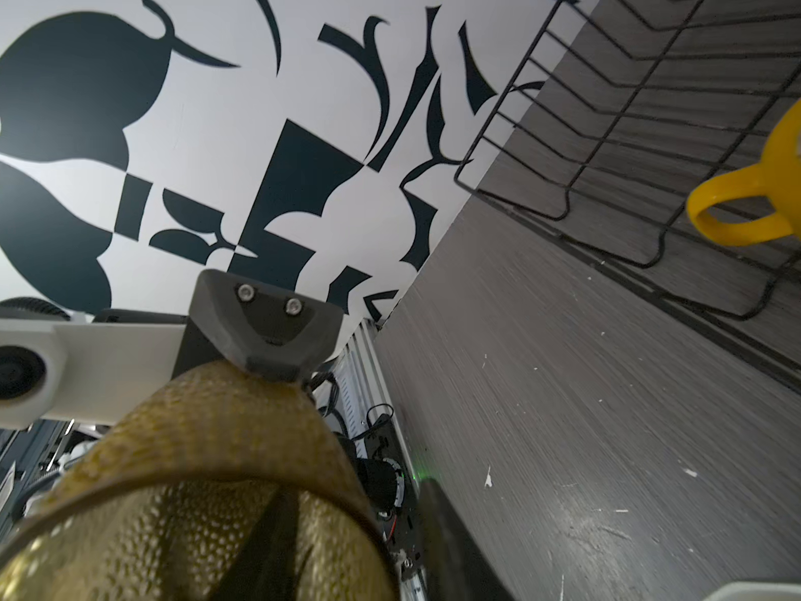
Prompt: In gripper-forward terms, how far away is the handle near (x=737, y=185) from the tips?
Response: 12.3 centimeters

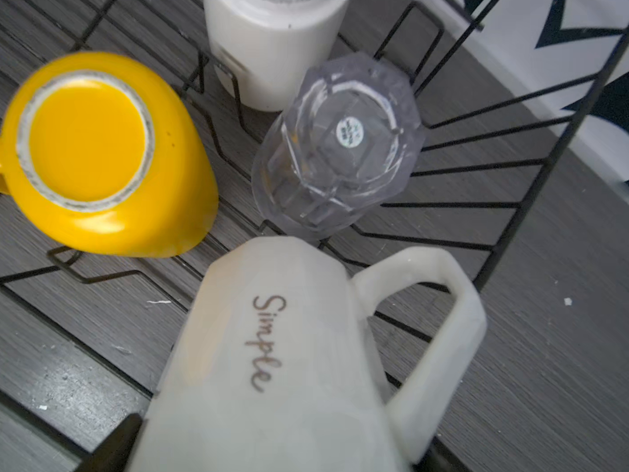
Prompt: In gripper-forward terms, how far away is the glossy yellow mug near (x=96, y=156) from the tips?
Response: 5.1 centimeters

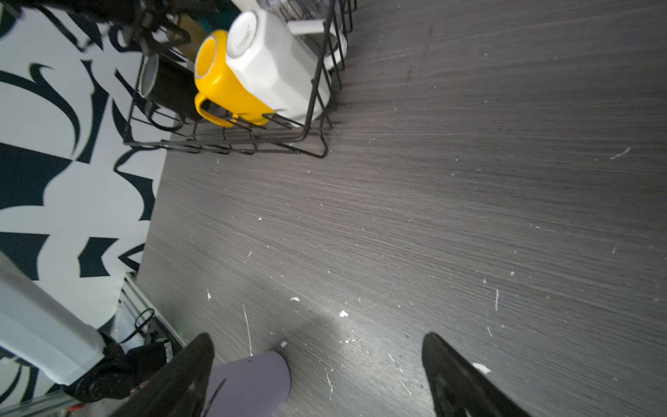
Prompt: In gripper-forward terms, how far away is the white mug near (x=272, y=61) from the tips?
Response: 20.0 centimeters

